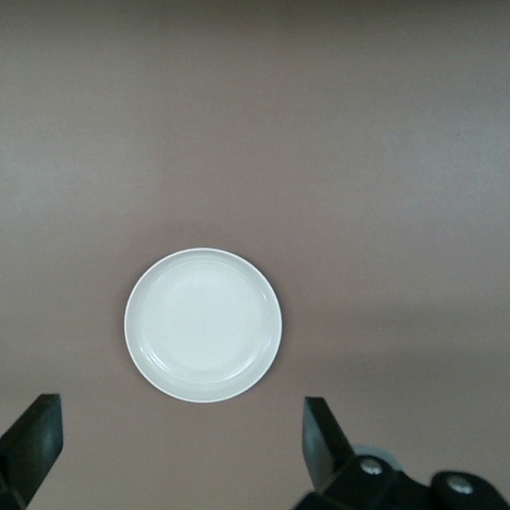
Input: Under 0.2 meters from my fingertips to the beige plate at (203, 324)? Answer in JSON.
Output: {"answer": false}
